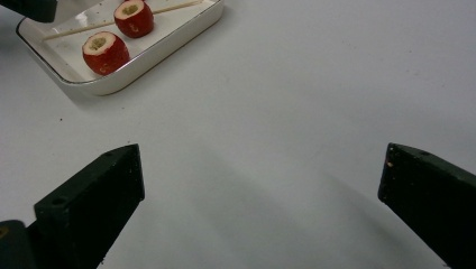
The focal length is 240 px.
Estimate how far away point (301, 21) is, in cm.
19.3
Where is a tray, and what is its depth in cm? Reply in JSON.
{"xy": [170, 42], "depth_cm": 17.6}
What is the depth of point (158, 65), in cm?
18.6
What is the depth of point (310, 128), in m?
0.14
